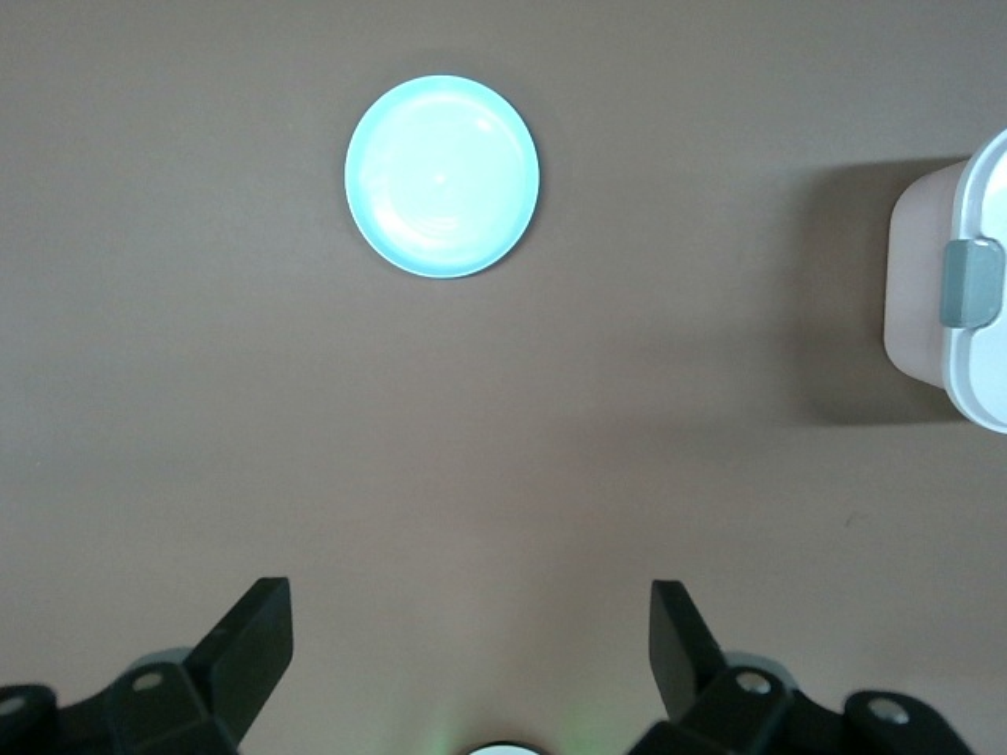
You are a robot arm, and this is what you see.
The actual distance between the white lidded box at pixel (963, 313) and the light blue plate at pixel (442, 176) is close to 0.451 m.
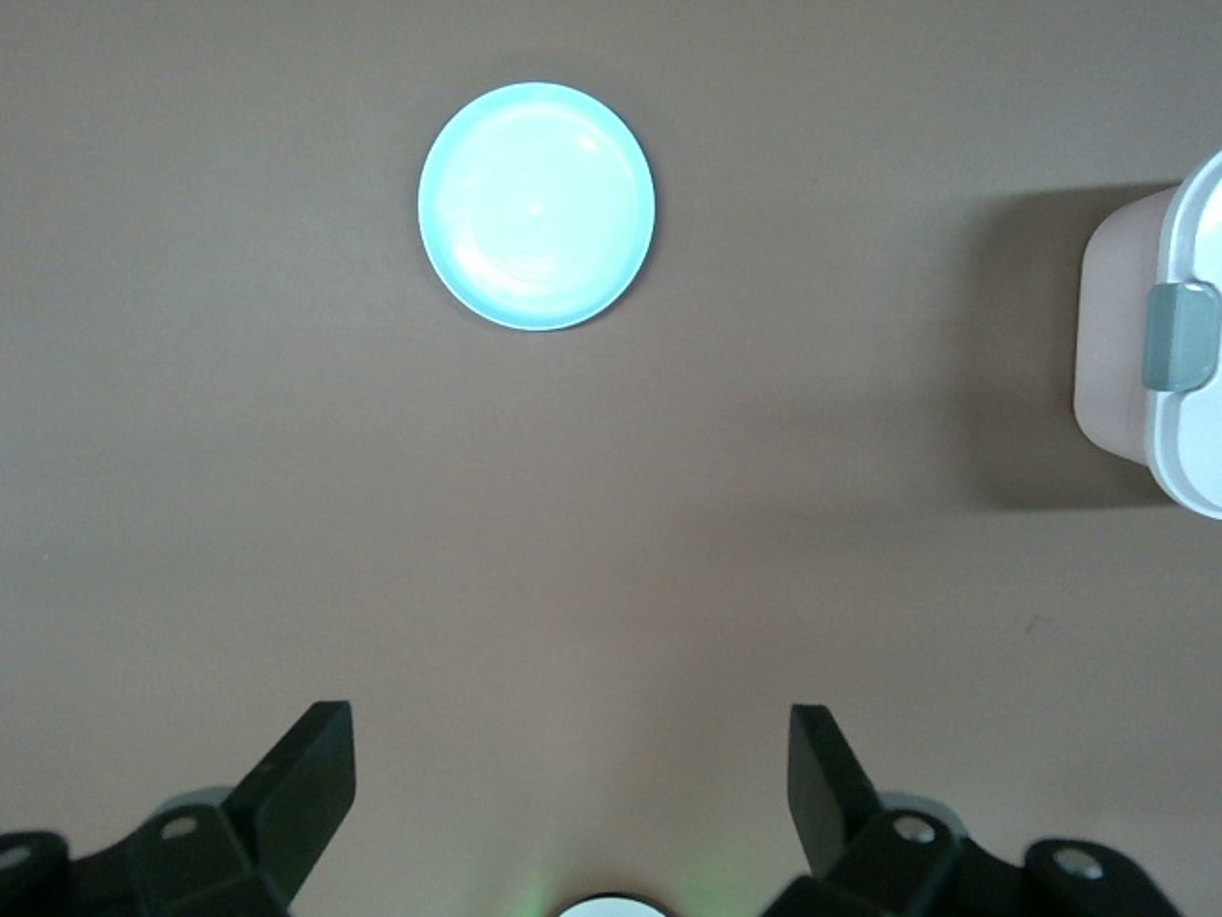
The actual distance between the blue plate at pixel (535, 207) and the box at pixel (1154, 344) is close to 0.439 m.
